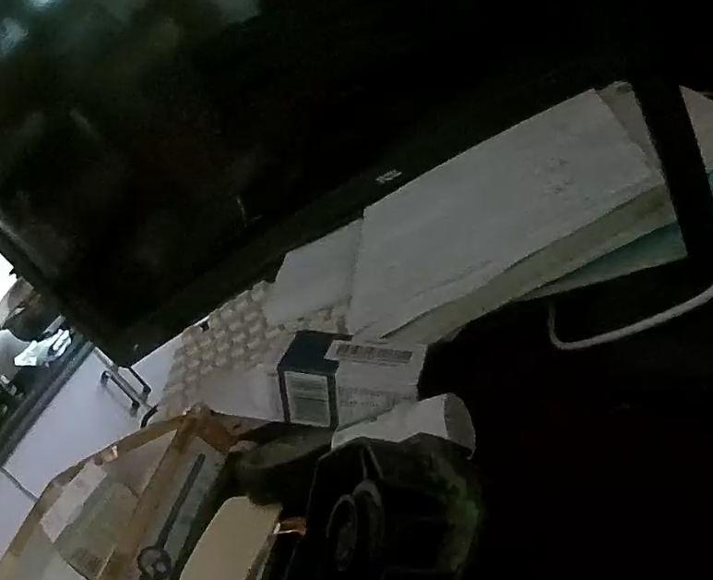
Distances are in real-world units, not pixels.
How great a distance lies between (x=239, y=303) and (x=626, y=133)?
0.336 metres

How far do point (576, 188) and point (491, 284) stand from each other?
0.224ft

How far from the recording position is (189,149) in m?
0.423

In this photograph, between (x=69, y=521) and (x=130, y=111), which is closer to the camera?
(x=69, y=521)

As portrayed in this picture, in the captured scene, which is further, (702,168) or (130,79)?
(130,79)

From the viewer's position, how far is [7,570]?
37.9 cm

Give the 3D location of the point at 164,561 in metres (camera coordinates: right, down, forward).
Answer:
(-0.105, 0.138, 0.265)

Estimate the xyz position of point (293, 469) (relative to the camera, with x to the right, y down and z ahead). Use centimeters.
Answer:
(-2.9, 8.1, 25.0)

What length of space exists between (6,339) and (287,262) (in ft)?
4.316

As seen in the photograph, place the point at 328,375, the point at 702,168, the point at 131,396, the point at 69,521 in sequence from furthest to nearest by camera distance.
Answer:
the point at 131,396 > the point at 69,521 > the point at 328,375 > the point at 702,168

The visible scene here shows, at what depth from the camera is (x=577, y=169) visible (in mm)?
281

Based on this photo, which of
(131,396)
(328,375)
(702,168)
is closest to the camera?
(702,168)

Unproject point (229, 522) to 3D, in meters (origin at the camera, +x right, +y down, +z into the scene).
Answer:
(-0.065, 0.111, 0.259)

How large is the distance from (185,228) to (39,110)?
0.173 meters

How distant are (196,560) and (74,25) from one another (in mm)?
390

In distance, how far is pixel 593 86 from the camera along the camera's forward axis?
34.3 cm

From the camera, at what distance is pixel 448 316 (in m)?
0.275

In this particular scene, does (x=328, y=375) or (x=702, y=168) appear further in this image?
(x=328, y=375)

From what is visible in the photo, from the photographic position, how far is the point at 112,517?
13.13 inches

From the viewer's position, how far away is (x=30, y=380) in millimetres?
1182

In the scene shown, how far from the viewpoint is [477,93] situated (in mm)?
366

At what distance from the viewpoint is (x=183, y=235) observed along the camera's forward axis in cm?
46.8

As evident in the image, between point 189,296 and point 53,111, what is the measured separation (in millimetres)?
211
